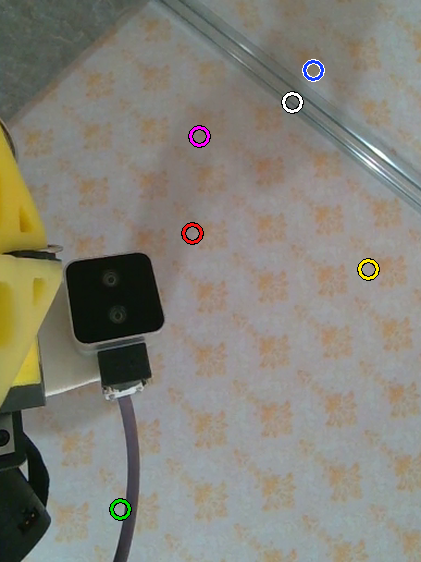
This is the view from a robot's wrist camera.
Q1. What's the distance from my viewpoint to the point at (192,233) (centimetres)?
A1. 66.2 centimetres

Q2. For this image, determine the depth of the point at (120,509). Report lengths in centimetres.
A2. 60.0 centimetres

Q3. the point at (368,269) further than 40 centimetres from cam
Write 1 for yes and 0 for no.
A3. 1

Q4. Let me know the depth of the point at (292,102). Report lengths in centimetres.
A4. 68.5 centimetres

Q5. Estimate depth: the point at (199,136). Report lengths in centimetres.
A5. 68.4 centimetres

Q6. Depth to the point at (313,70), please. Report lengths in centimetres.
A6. 63.9 centimetres

